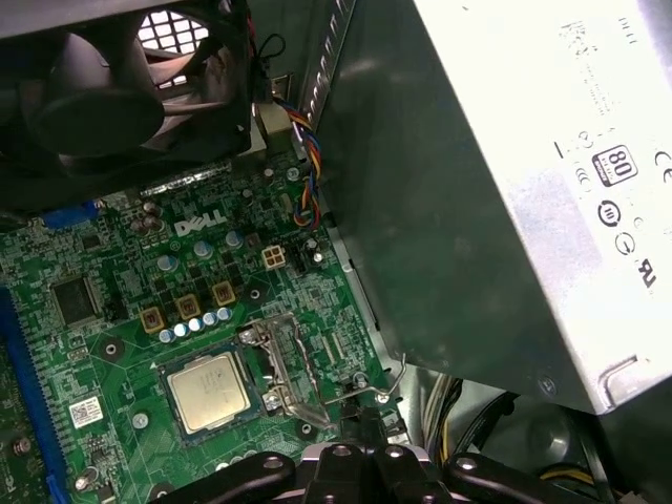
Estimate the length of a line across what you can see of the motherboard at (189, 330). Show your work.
Physical span ≈ 16.2 cm
Endpoints: (20, 379), (348, 286)
Span in the image = sqrt((348 - 20)^2 + (379 - 286)^2) = 341 px
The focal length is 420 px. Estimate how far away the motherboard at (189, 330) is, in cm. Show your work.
Distance from the camera = focal length * physical span / span in the image = 420 * 16.2 / 341 = 20.0 cm
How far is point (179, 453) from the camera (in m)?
0.20
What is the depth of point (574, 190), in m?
0.10
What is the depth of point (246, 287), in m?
0.22
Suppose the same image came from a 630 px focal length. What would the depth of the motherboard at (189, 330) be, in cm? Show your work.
Distance from the camera = focal length * physical span / span in the image = 630 * 16.2 / 341 = 29.9 cm
